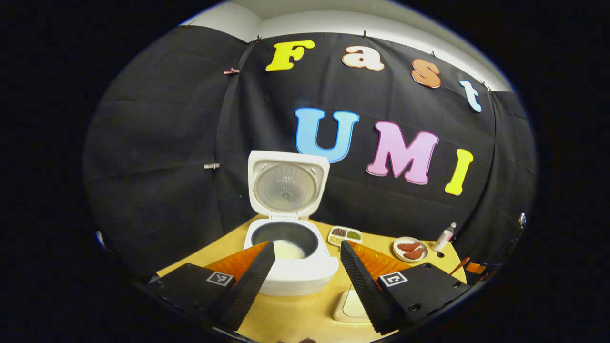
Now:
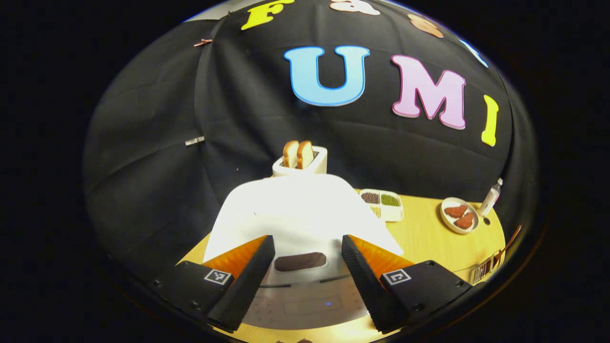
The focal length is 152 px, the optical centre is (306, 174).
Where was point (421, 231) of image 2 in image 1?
hidden
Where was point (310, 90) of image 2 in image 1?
[308, 148]
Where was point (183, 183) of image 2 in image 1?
[193, 197]
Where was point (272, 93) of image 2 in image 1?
[280, 144]
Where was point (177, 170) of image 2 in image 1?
[192, 186]
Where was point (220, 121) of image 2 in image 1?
[235, 155]
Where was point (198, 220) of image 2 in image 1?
[198, 229]
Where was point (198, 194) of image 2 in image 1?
[203, 208]
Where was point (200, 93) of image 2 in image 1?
[223, 126]
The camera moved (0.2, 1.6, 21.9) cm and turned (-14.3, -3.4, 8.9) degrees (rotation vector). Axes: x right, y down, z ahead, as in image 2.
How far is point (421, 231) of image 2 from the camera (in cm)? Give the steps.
Match in image 1: hidden, so can't triangulate
Estimated depth ≈ 35.2 cm
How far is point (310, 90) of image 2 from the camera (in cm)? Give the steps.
Match in image 1: (308, 148)
Lens distortion: too large to triangulate
Estimated depth ≈ 49.5 cm
